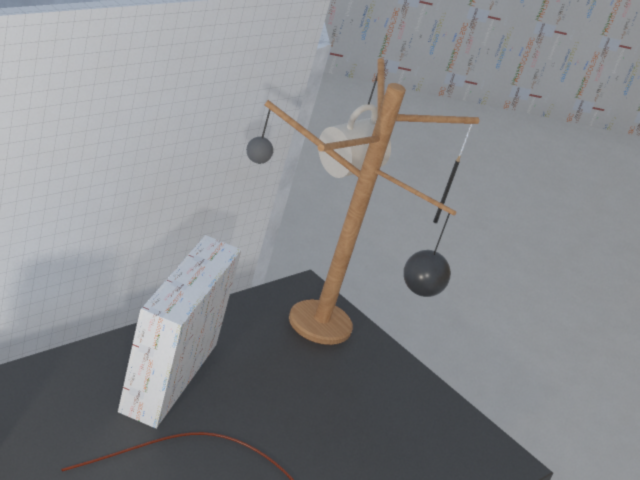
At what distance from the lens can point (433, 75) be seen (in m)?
4.446

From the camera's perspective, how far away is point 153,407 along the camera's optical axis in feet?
4.825

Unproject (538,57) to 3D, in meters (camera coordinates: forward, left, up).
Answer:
(4.446, -0.857, 0.716)

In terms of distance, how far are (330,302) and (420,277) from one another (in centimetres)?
22.5

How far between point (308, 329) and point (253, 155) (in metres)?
0.286

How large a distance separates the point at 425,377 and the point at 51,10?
770 millimetres

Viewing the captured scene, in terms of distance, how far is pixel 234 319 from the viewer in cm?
173.0

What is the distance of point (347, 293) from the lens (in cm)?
314.3

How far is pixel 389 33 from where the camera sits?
4.331 meters

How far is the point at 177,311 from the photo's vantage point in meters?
1.420

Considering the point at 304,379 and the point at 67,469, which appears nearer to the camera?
the point at 67,469

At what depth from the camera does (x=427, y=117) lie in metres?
1.608

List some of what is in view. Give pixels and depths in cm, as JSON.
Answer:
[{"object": "box", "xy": [178, 330], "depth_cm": 140.2}]

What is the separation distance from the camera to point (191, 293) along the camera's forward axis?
57.47 inches

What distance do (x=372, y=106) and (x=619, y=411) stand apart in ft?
5.286

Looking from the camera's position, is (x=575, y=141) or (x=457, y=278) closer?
(x=457, y=278)

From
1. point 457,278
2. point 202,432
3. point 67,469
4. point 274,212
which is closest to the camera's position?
point 67,469

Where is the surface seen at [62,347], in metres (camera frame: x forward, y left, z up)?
(1.573, 0.357, -0.149)
